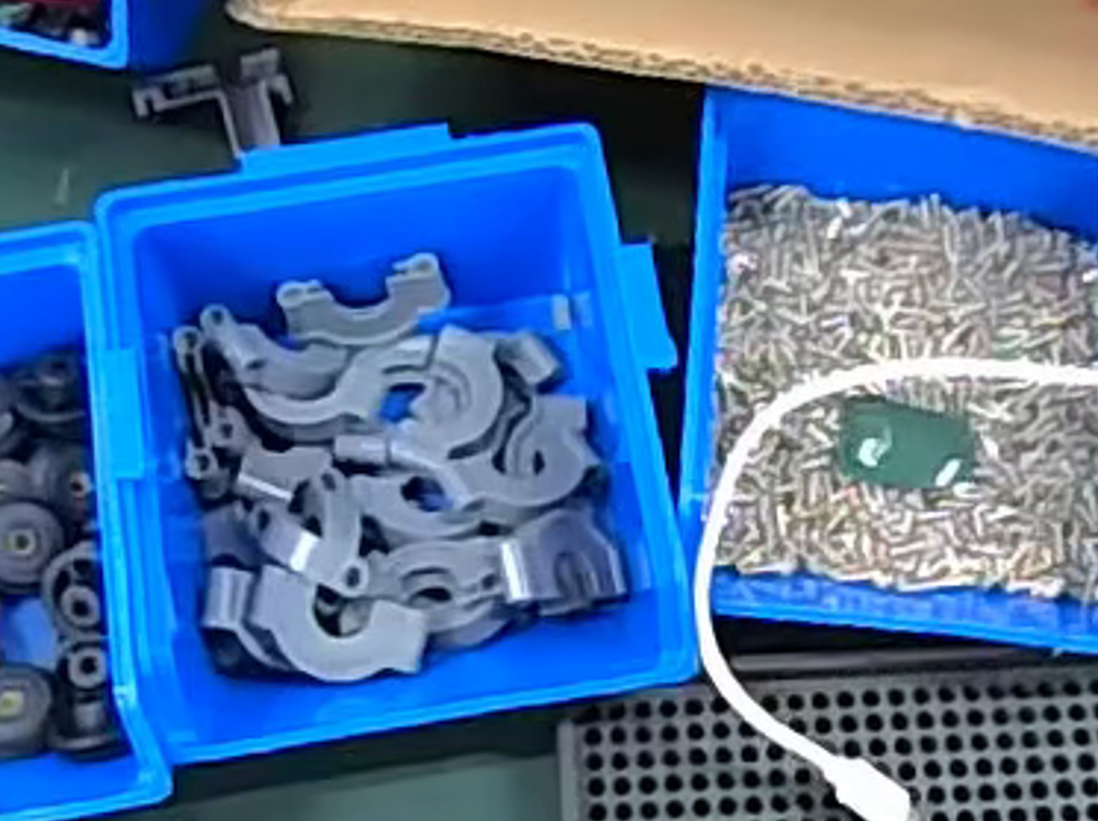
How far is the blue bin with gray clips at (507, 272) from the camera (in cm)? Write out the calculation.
Edge pixels: (343, 147), (440, 724)
True size ≈ 13.5 cm
Apparent size = √((440 - 343)² + (724 - 147)²) = 585 px
Focal length ≈ 1660 px
Depth = focal length × true size / apparent size = 1660 × 13.5 / 585 = 38.3 cm
